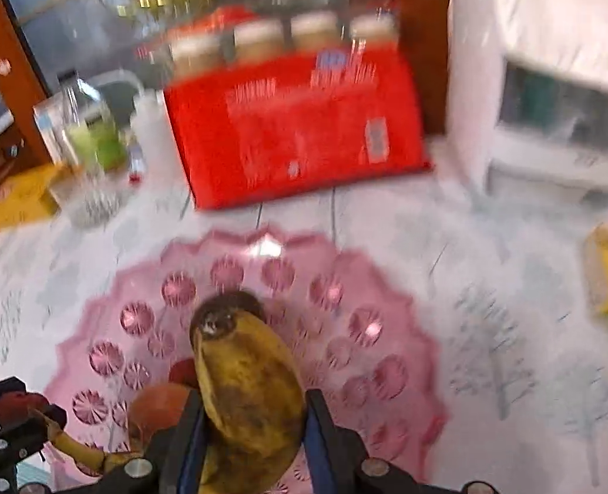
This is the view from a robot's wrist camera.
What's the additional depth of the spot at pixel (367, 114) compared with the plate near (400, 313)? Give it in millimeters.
143 mm.
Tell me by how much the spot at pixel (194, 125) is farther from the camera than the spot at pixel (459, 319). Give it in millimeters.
58 mm.
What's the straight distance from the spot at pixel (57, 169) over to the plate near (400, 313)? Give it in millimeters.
566 mm.
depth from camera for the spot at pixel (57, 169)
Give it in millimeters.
489 mm.
